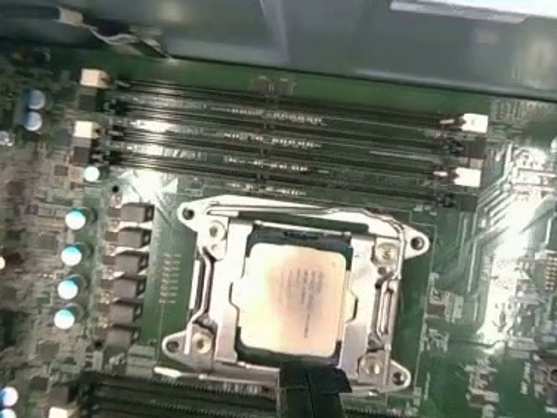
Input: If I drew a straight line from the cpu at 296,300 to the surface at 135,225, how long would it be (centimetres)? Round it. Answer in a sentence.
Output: Taking depth into account, the cpu at 296,300 and the surface at 135,225 are 7 centimeters apart.
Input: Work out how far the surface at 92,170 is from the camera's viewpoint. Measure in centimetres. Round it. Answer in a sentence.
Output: The surface at 92,170 sits 24 centimeters from the camera.
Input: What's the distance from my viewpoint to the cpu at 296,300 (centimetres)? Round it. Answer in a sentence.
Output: The cpu at 296,300 appears at a camera distance of 24 centimeters.
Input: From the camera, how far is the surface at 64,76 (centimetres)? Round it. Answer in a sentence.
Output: Seen from the camera, the surface at 64,76 lies at a depth of 24 centimeters.
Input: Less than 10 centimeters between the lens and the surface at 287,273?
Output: no
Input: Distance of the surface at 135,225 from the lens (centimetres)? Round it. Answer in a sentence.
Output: By my estimate, the surface at 135,225 is 25 centimeters from the camera.
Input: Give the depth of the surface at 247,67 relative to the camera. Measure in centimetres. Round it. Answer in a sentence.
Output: The depth of the surface at 247,67 is 23 centimeters.
